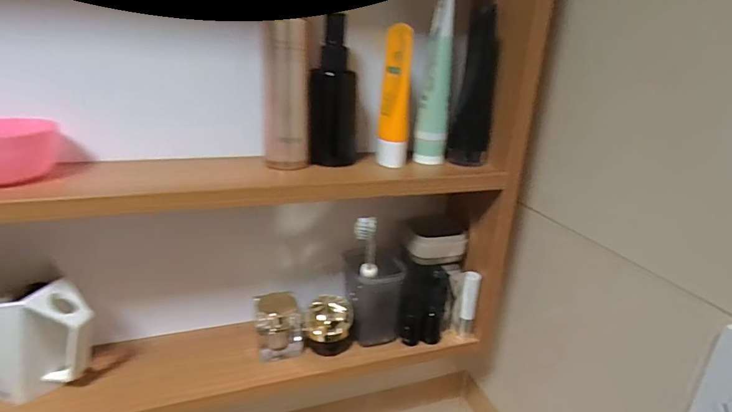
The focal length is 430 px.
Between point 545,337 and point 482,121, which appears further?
point 545,337

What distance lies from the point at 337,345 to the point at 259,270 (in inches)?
4.78

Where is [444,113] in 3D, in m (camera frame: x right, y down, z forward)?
(0.077, -0.091, 0.422)

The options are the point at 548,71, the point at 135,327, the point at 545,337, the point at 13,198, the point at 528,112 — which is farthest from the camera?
the point at 545,337

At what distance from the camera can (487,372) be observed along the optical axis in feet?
2.069

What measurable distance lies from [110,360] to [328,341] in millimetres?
217

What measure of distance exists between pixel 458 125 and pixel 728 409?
12.43 inches

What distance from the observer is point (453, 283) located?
46.9cm

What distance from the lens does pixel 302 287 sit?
51.0 cm

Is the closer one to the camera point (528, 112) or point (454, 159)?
point (528, 112)

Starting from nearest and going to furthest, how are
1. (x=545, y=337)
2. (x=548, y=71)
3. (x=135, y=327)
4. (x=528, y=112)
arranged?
(x=528, y=112), (x=135, y=327), (x=548, y=71), (x=545, y=337)

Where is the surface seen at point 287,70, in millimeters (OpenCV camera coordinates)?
(-67, -117, 370)

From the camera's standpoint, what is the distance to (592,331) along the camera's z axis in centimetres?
50.6

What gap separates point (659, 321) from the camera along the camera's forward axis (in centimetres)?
43.2

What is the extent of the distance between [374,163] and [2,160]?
0.301 metres

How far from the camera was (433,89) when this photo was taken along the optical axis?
1.352ft

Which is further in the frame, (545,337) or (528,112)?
(545,337)

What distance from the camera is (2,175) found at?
1.074 feet

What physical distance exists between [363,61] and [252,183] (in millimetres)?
168

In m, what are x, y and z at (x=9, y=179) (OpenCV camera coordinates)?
(-0.274, -0.020, 0.331)

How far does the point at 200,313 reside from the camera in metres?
0.475

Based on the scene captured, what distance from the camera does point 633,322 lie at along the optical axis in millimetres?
457

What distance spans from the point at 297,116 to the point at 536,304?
1.264 feet
